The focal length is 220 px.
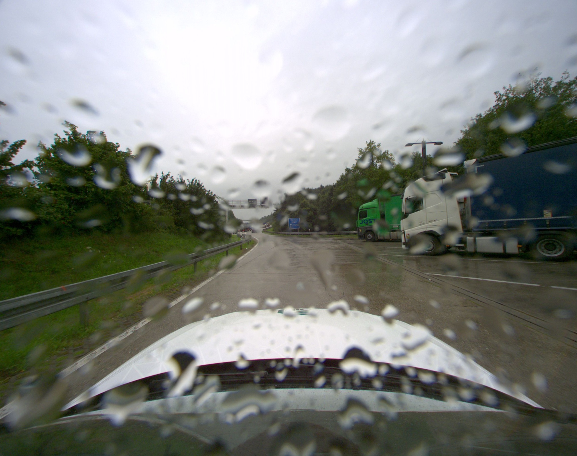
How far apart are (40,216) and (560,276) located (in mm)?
14522

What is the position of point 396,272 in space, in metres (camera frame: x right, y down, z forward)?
(3.36, 1.47, 6.98)

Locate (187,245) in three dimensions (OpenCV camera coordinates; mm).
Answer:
(-6772, 1192, 13979)

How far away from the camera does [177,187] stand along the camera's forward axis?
15802 millimetres

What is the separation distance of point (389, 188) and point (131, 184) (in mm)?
24530

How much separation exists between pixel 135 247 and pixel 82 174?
336cm

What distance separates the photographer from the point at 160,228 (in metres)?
13.8

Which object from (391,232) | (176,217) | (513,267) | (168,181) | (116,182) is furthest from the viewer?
(391,232)

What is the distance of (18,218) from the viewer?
6.34 metres

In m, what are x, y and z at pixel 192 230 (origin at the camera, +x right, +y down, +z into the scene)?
(-8.02, 0.26, 17.32)

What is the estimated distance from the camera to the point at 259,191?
4358cm

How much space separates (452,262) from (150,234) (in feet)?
47.7

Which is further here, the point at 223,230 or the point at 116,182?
the point at 223,230

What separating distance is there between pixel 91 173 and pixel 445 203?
1444 centimetres

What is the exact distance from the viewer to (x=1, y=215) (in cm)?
529

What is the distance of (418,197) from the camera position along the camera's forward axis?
10548mm

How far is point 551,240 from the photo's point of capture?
758 cm

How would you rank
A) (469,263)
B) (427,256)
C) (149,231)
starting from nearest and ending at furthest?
(469,263) < (427,256) < (149,231)

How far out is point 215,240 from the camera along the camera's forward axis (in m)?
21.0

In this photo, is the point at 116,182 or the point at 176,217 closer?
the point at 116,182

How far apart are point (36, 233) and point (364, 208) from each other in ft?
66.0

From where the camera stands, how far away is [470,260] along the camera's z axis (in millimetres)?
8419

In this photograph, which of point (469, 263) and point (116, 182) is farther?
point (116, 182)
